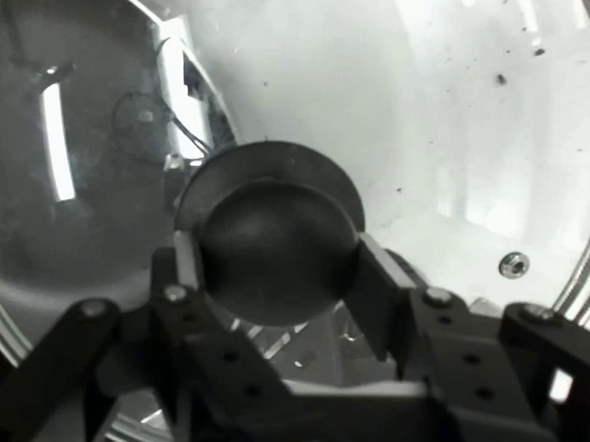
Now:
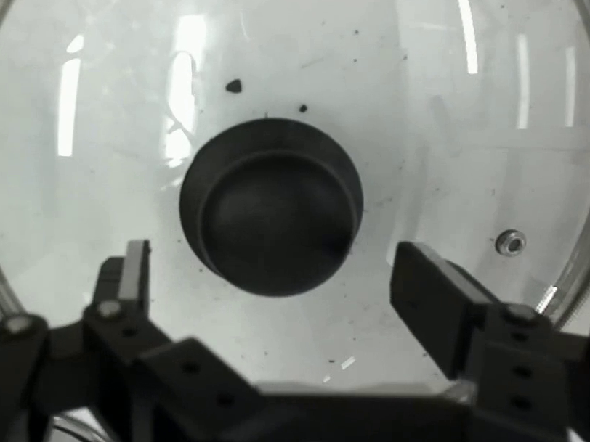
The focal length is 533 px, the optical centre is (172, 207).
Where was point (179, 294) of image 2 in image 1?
[455, 133]
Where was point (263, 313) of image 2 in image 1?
[522, 130]
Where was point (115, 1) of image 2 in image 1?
out of view
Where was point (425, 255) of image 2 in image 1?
on the gripper
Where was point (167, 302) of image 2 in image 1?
[446, 141]
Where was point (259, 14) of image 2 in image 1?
out of view
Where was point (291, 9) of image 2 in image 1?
out of view
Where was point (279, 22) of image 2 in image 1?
out of view
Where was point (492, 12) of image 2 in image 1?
out of view
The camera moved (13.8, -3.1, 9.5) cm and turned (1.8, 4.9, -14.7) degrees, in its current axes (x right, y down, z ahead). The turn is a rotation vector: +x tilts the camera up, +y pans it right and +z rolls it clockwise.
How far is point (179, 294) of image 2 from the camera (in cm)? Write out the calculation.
Same point in image 1: (455, 133)
Lens distortion: small
Corrected for the turn = (455, 133) rotated by (-1.8, -4.9, 14.7) degrees = (406, 218)
Disparity in x = 406 - 179 = 227 px
Pixels from centre = 406 - 172 = 234 px
Depth = (focal length × move right - pixels from centre × move ahead) / disparity = (533 × 13.8 - 234 × 9.5) / 227 = (7355.4 - 2223) / 227 = 5132.4 / 227 = 22.6 cm
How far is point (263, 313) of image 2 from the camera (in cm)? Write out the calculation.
Same point in image 1: (522, 130)
Lens distortion: small
Corrected for the turn = (522, 130) rotated by (-1.8, -4.9, 14.7) degrees = (465, 231)
Disparity in x = 465 - 263 = 202 px
Pixels from centre = 465 - 172 = 293 px
Depth = (focal length × move right - pixels from centre × move ahead) / disparity = (533 × 13.8 - 293 × 9.5) / 202 = (7355.4 - 2783.5) / 202 = 4571.9 / 202 = 22.6 cm
